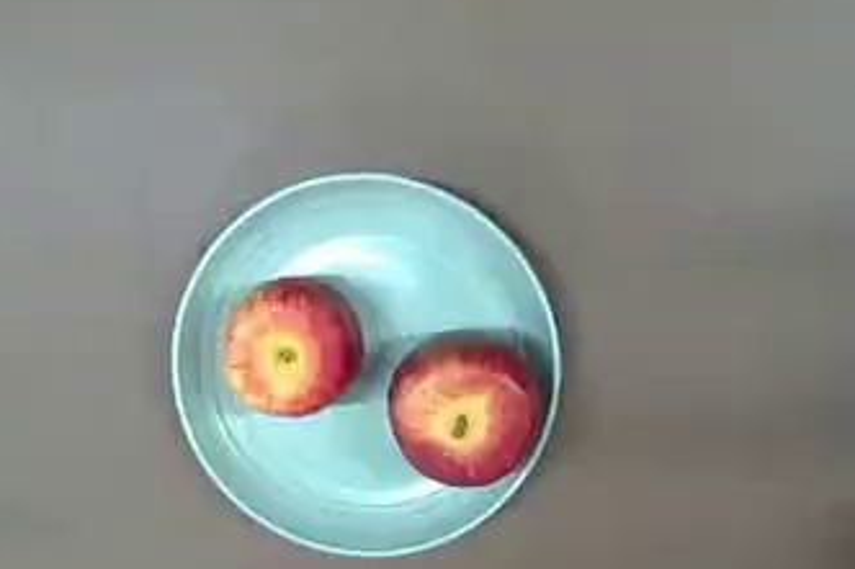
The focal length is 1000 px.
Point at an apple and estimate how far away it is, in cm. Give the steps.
Location: (292, 330)
Edge pixels: (225, 347), (361, 347)
Apparent span = 361 - 225 = 136 px
True span ≈ 6.4 cm
Distance from the camera = focal length * true span / apparent span = 1000 * 6.4 / 136 = 47.1 cm
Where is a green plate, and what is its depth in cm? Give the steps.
Location: (423, 266)
Edge pixels: (171, 364), (560, 364)
Apparent span = 560 - 171 = 389 px
True span ≈ 20.2 cm
Distance from the camera = focal length * true span / apparent span = 1000 * 20.2 / 389 = 51.9 cm
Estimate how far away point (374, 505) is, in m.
0.541
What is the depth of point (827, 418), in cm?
53.6
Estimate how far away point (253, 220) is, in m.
0.507
